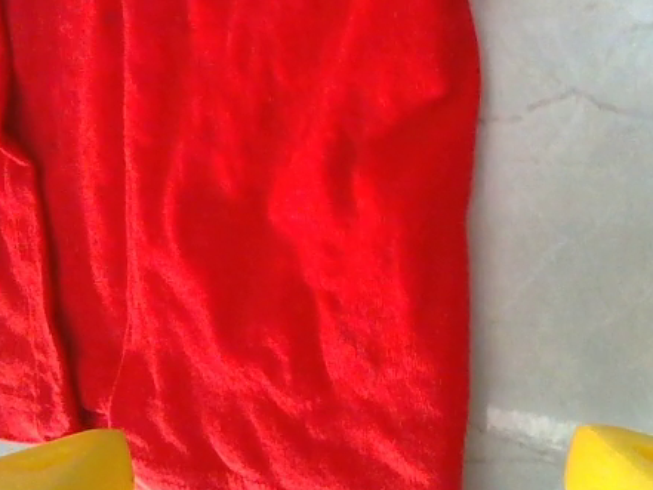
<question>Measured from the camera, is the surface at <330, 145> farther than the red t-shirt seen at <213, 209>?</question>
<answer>no</answer>
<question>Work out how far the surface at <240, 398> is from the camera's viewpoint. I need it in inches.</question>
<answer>6.9</answer>
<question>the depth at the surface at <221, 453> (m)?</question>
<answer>0.182</answer>
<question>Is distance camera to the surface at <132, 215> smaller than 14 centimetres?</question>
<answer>no</answer>
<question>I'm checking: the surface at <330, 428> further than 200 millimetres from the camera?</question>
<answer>no</answer>
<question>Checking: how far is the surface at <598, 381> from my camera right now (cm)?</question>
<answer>12.9</answer>
